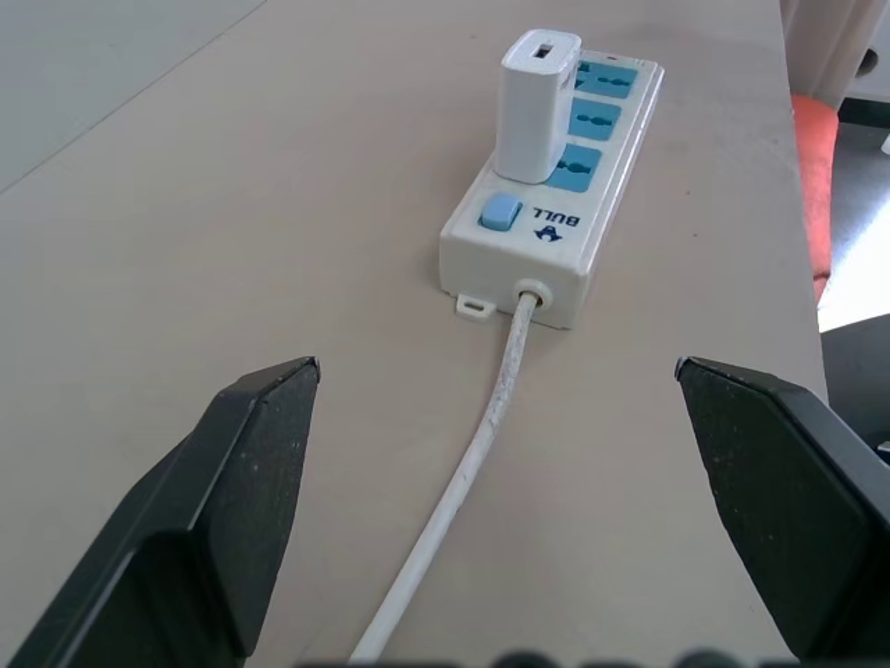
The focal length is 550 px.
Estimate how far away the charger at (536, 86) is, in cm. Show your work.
Actual size ~ 5.5 cm
Edge pixels: (524, 183), (544, 30)
Size in pixels = sqrt((544 - 524)**2 + (183 - 30)**2) = 154 px
Depth = focal length * actual size / size in pixels = 550 * 5.5 / 154 = 19.6 cm
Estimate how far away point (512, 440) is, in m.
0.180
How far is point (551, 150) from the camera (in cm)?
20.7
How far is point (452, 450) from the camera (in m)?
0.176
